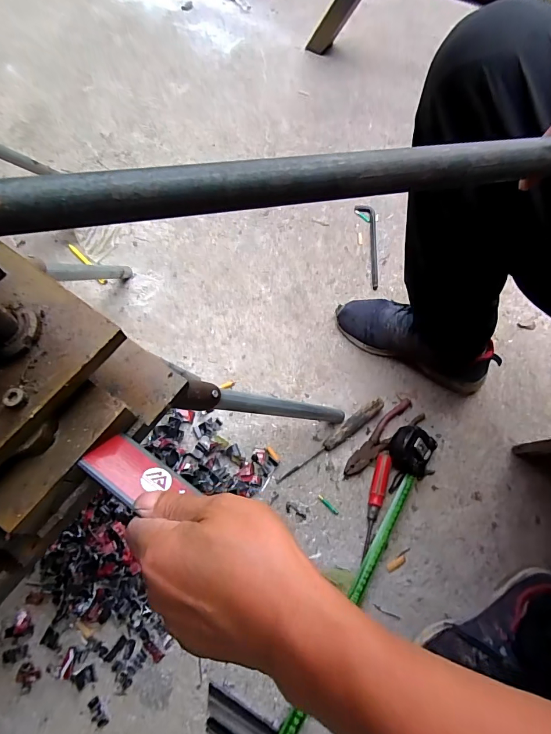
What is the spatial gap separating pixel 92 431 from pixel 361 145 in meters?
0.954

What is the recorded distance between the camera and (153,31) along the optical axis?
1.120 meters

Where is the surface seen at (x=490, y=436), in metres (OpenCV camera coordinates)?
(0.378, 0.122, 0.669)

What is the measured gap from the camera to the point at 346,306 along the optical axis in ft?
2.387

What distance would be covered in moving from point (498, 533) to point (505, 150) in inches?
24.18

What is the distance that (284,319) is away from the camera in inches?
30.13

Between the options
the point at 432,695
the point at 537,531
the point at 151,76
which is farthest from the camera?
the point at 151,76

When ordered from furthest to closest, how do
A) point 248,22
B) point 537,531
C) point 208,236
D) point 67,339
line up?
point 248,22 → point 208,236 → point 537,531 → point 67,339

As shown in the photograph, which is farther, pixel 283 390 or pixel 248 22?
pixel 248 22

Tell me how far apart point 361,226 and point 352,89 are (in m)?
0.488

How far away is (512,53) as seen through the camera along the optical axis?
0.311 meters

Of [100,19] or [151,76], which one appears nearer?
[151,76]

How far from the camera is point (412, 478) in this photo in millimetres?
625

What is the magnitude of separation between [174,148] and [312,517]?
2.810ft

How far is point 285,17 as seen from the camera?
46.60 inches

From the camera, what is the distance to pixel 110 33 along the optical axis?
1.131 metres

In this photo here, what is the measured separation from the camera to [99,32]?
1151mm

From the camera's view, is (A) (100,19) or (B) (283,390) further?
(A) (100,19)

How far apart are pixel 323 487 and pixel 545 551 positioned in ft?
1.182

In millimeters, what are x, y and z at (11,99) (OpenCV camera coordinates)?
(-705, -716, 1017)

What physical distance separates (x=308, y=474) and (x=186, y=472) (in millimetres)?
202

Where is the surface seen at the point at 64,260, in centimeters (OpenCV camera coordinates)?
(-44.4, -22.4, 80.0)

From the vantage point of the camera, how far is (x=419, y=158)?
0.594ft
